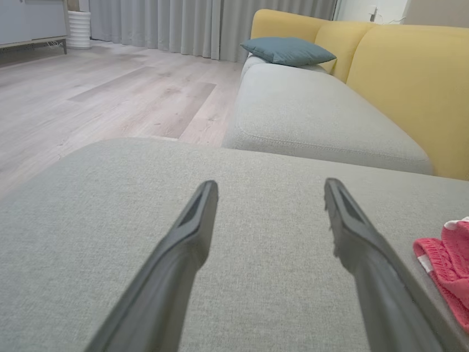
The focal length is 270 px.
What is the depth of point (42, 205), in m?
0.30
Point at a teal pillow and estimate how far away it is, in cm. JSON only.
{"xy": [290, 51], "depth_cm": 165.3}
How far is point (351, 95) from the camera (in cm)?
112.1
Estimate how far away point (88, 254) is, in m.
0.24
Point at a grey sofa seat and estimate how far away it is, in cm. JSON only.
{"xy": [21, 283], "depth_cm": 21.3}
